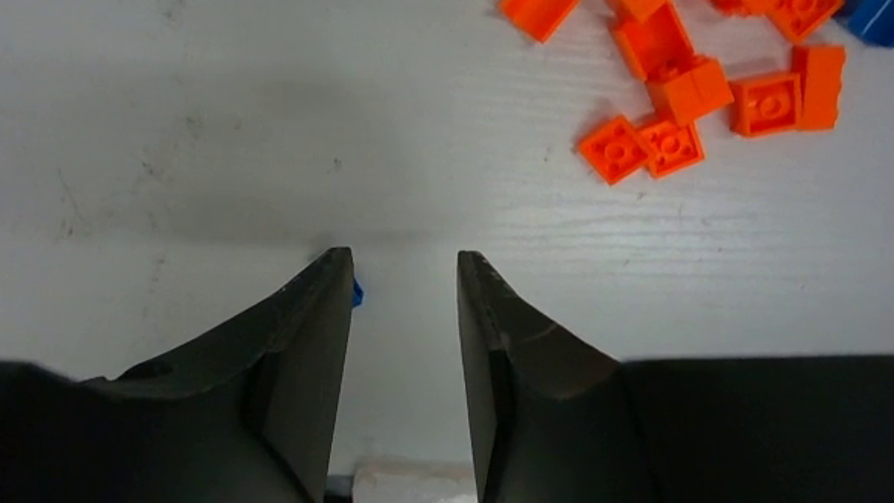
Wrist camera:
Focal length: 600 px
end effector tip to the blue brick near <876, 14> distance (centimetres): 14.0
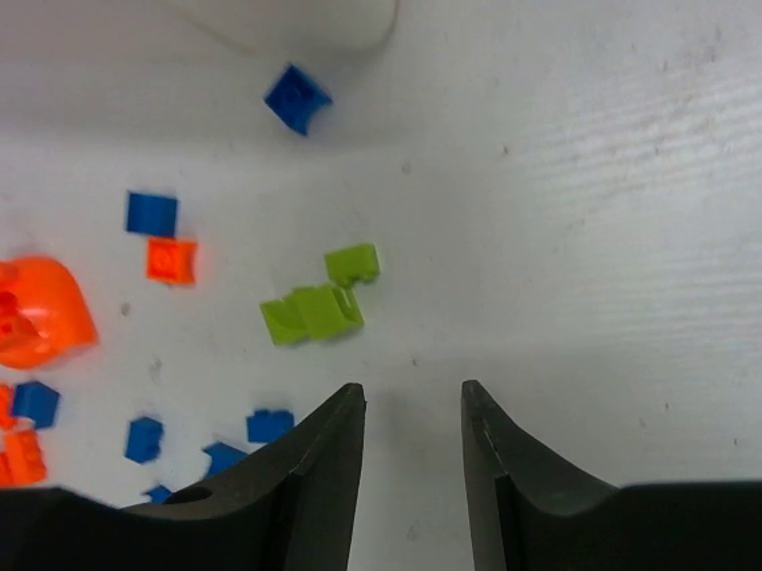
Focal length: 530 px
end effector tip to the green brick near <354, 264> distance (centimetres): 5.0
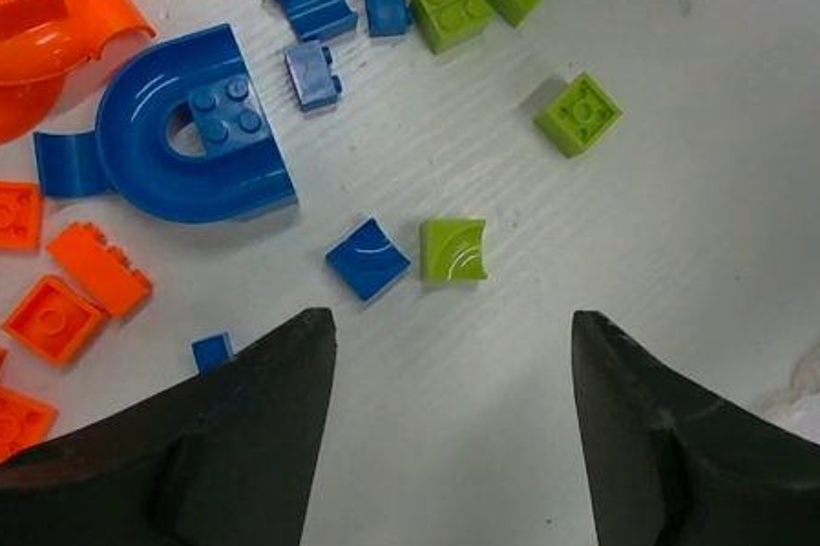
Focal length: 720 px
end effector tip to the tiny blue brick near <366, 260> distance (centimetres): 4.7
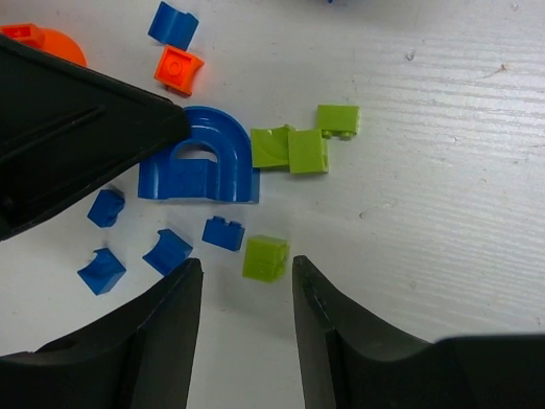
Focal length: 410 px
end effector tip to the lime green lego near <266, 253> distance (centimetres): 1.6
